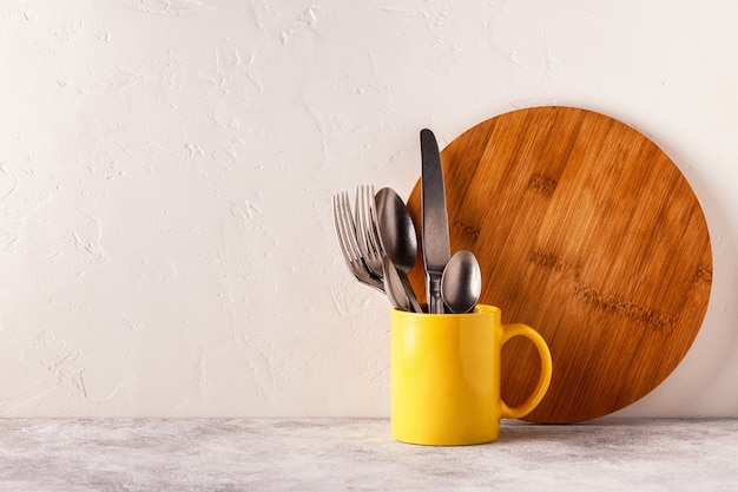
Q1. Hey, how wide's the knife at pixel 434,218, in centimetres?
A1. 1.8 centimeters

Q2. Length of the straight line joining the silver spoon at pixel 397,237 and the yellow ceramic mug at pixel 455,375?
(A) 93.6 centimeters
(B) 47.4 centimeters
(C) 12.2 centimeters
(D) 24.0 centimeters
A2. (C) 12.2 centimeters

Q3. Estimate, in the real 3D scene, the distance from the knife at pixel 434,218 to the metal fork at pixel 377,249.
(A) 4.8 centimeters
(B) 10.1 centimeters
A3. (A) 4.8 centimeters

